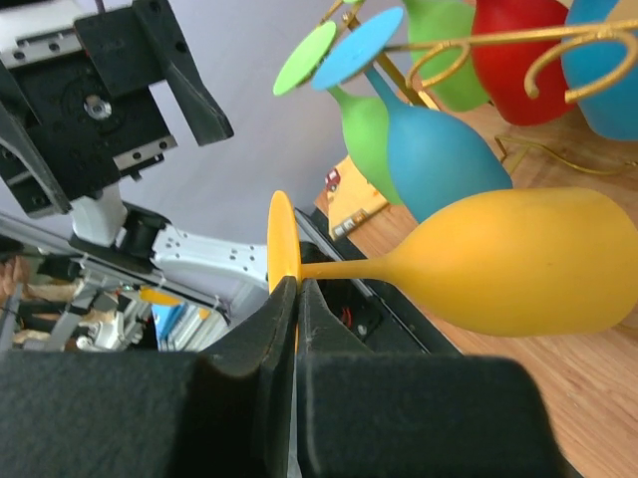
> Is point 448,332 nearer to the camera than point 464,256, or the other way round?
Point 464,256.
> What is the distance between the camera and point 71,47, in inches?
~9.6 inches.
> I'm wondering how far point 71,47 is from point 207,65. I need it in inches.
~19.7 inches.
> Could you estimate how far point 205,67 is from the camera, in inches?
~27.8 inches.
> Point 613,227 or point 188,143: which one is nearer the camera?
Point 613,227.
